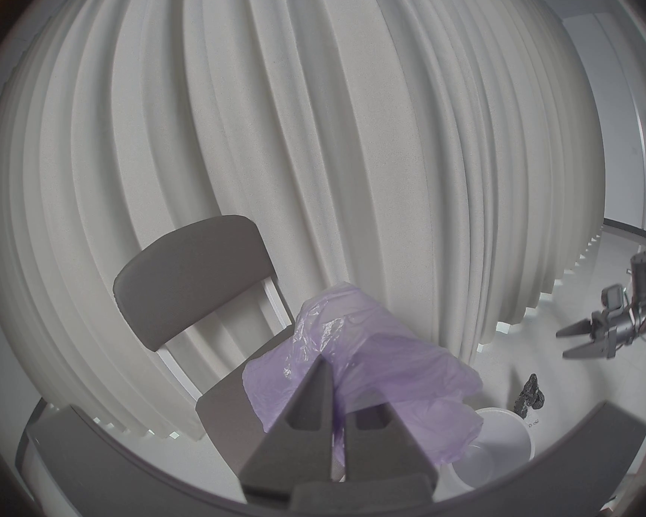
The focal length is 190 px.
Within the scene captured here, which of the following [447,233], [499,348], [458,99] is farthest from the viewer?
[499,348]

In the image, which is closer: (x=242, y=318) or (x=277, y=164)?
(x=277, y=164)

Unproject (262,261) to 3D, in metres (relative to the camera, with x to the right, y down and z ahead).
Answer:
(-0.168, 0.008, 0.530)

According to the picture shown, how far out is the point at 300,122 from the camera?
1.098 feet

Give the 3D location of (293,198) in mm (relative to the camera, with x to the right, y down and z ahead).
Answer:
(-70, -141, 440)

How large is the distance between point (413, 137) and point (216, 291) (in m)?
0.58

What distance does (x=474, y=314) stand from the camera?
1.670ft

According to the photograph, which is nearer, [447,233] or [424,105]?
[424,105]

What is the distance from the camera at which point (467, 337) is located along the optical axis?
1.830ft

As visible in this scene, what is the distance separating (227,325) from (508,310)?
1.16 meters

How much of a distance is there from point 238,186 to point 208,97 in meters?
0.26

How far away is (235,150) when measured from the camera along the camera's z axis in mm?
403

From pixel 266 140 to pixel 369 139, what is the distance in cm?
23.6

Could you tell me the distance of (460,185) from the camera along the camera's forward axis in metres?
0.38

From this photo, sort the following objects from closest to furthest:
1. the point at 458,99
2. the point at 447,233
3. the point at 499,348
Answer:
the point at 458,99, the point at 447,233, the point at 499,348

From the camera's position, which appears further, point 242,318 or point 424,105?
point 242,318

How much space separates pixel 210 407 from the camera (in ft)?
1.17

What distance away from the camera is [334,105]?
335mm

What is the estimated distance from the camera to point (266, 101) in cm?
35.8

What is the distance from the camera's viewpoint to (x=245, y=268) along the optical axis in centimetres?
50.2

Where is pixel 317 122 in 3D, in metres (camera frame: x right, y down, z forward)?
(-0.014, -0.248, 0.309)

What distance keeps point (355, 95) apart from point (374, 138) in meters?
0.12

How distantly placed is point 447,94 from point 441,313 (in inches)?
24.78
